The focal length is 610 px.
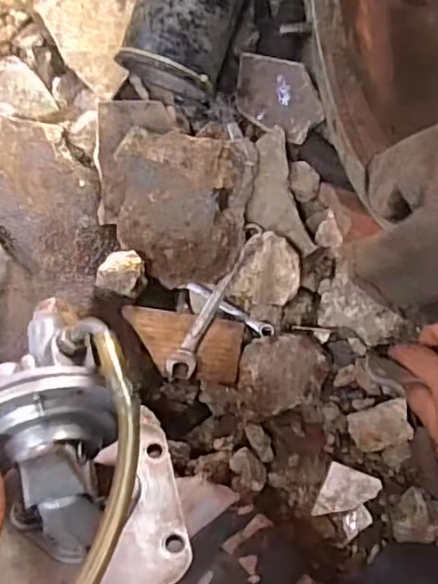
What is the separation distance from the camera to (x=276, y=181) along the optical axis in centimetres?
49.3

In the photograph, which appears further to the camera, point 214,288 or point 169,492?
point 214,288

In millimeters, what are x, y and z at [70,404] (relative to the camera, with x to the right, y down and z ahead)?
(-63, 49, 265)

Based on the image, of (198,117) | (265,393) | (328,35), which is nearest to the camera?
(328,35)

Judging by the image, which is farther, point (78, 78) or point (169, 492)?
point (78, 78)

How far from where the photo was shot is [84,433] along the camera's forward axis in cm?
27.4

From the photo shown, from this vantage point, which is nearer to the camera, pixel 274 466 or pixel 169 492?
pixel 169 492

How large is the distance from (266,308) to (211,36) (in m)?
0.214

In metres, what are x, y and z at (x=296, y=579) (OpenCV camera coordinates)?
(0.057, 0.213, 0.442)

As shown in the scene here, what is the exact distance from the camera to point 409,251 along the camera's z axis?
0.221 m

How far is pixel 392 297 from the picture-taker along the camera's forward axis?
0.818 feet

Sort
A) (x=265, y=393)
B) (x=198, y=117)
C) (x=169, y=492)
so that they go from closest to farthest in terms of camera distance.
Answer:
(x=169, y=492) → (x=265, y=393) → (x=198, y=117)

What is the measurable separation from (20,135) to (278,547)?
1.253ft

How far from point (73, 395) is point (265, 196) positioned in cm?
28.4

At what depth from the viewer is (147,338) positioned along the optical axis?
1.622 ft

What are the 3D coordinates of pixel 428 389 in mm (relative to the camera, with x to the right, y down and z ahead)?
(153, 71, 432)

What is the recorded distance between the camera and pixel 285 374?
1.588ft

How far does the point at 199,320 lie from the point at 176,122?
168mm

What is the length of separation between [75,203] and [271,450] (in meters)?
0.261

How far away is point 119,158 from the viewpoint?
19.27 inches

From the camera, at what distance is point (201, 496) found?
1.485 feet

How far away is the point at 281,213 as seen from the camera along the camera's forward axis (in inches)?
19.49

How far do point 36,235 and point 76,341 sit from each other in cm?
24.3
